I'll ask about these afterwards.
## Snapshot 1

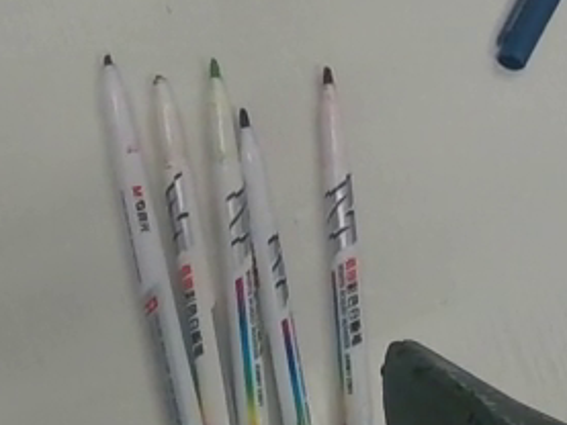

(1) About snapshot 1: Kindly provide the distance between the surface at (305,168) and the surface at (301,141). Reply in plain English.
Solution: From the surface at (305,168) to the surface at (301,141) it is 0.9 cm.
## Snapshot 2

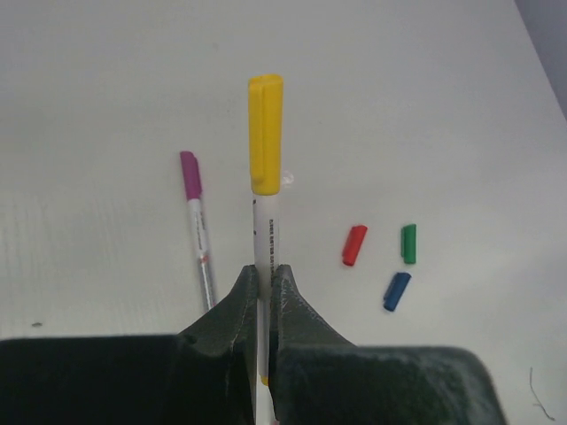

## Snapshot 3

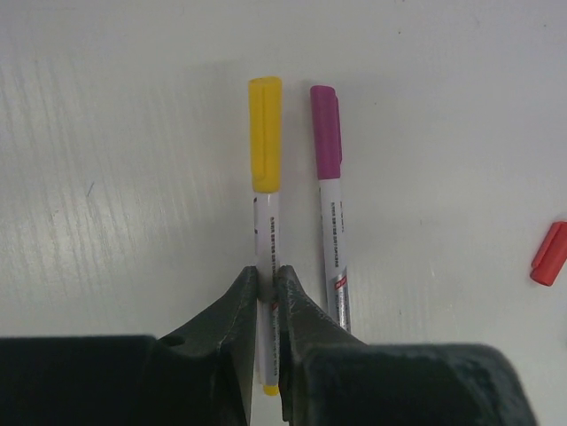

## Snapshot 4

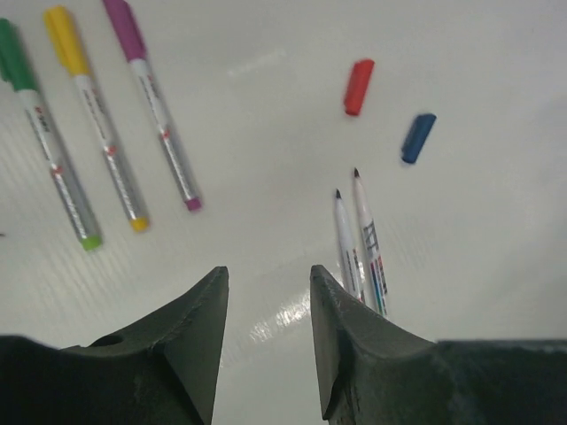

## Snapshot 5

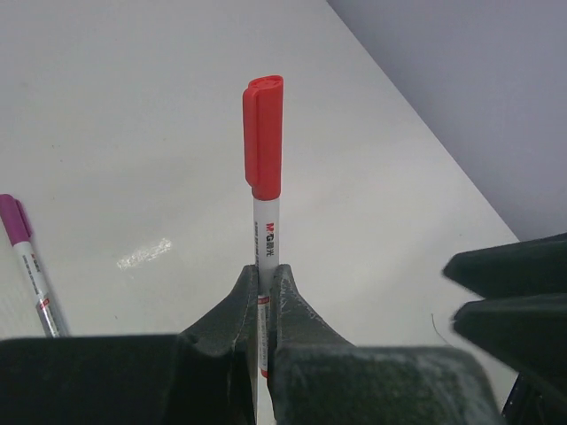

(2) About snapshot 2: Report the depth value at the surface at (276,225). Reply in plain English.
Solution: The camera sees the surface at (276,225) at a depth of 13.2 cm.
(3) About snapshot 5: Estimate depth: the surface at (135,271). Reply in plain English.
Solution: Seen from the camera, the surface at (135,271) lies at a depth of 27.7 cm.
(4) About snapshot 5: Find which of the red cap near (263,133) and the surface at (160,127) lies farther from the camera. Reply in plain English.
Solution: Ranking the red cap near (263,133) and the surface at (160,127) by depth, the farther comes out as the surface at (160,127).
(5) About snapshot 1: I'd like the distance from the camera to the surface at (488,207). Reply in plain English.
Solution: The surface at (488,207) sits 31.1 cm from the camera.
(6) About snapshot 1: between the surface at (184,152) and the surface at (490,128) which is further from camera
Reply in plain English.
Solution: Of the surface at (184,152) and the surface at (490,128), the more distant from the viewpoint is the surface at (490,128).
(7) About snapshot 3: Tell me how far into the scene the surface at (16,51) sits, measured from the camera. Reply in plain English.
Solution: The surface at (16,51) is at a depth of 13.0 cm.
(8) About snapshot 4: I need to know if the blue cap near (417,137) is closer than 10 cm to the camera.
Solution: No
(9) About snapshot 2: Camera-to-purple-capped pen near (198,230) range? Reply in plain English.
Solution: The depth of the purple-capped pen near (198,230) is 27.1 cm.
